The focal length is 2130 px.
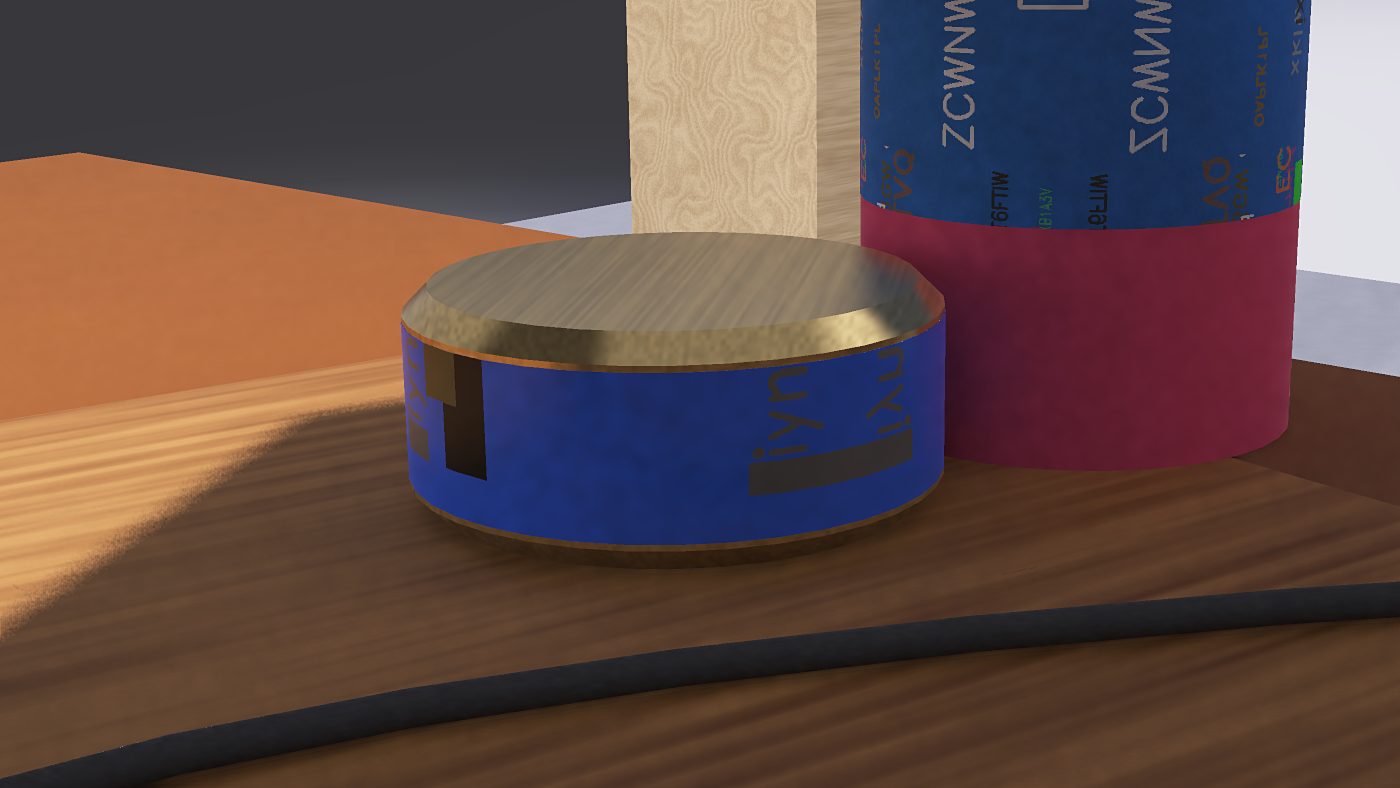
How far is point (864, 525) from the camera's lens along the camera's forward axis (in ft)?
1.020

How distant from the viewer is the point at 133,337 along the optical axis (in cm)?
45.9

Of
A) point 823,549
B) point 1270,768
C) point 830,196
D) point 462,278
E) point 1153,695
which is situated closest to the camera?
point 1270,768

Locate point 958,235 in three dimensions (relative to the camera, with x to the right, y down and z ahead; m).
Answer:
(0.042, -0.026, 0.348)

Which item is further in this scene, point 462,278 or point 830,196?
point 830,196

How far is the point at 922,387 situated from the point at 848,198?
6.090 feet

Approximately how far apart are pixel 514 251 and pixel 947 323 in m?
0.073

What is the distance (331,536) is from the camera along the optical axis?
12.73 inches

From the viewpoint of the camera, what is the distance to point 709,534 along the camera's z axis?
0.301m

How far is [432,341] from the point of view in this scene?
0.312m

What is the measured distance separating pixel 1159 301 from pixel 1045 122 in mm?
35

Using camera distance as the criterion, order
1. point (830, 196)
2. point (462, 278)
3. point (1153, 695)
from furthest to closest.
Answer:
1. point (830, 196)
2. point (462, 278)
3. point (1153, 695)

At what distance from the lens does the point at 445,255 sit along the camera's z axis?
543 millimetres

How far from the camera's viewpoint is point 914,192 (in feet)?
1.159

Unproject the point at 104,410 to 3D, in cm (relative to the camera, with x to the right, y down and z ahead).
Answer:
(-11.1, 0.3, 39.8)

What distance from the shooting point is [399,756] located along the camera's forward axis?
0.804 ft

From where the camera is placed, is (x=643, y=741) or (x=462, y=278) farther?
(x=462, y=278)

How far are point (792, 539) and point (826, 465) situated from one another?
1.2 centimetres

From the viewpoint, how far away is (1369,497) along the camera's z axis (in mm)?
334

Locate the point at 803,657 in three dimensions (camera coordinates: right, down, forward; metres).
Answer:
(0.013, 0.033, 0.265)

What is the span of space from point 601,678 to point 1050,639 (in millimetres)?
59

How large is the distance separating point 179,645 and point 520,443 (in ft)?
0.181

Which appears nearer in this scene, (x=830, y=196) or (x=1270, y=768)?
(x=1270, y=768)
